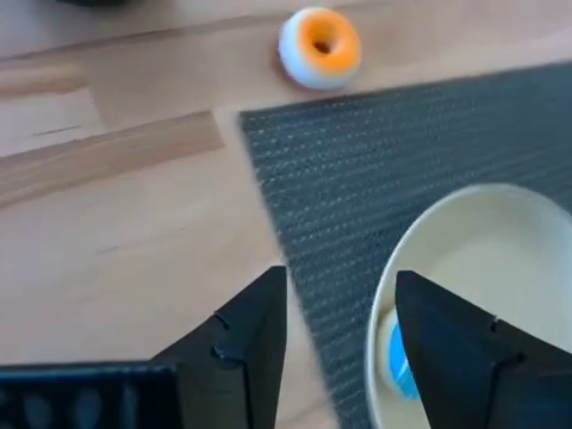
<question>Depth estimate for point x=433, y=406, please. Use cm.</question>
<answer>~8.0 centimeters.</answer>
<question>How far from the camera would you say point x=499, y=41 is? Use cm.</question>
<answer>~33.0 centimeters.</answer>
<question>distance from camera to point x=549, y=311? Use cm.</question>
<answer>~25.9 centimeters.</answer>
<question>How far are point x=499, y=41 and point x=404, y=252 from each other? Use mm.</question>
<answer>~247 millimeters.</answer>
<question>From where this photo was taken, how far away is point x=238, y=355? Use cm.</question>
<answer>~6.0 centimeters.</answer>
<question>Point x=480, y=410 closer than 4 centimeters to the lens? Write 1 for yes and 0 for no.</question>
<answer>0</answer>
